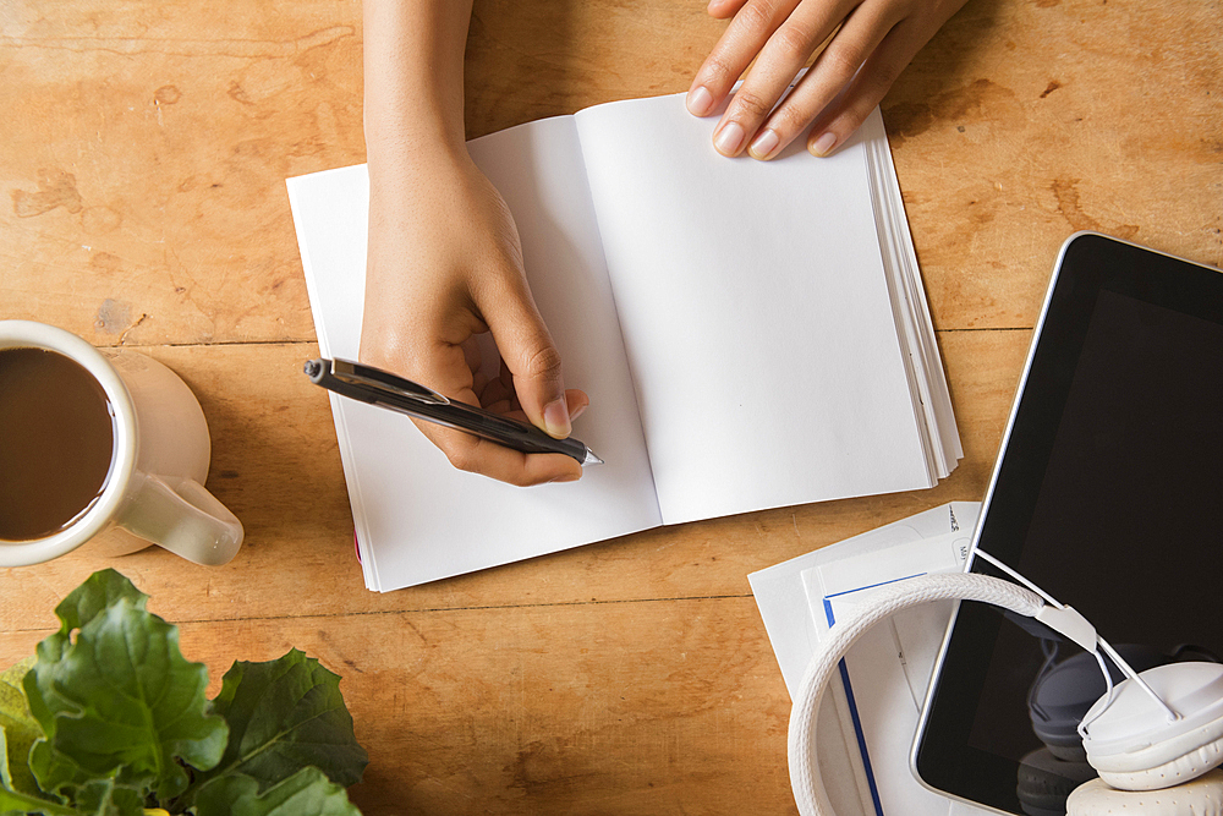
the spot at (581, 508) to the open notebook at (659, 340) straight line (centimetres) = 10
the open notebook distance from viewpoint (centimetres) = 49
the spot at (581, 508)/the black pen closer to camera = black pen
distance from camera to the plant leaf at (118, 697) (centimetres) = 31
range to the pen clip (centimetres) = 35
sensor-to-spot at (1174, 337) distance (centimetres) = 48
